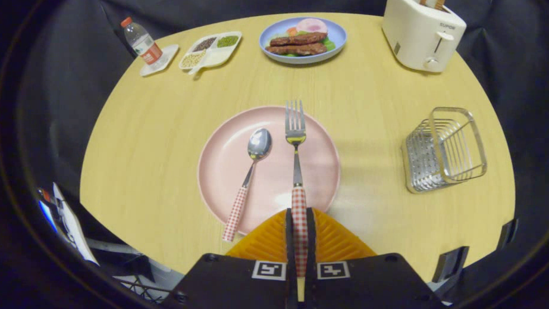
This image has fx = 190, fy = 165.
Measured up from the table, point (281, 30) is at 0.7 inches.
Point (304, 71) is 0.0 inches above the table.
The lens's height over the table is 10.7 inches.
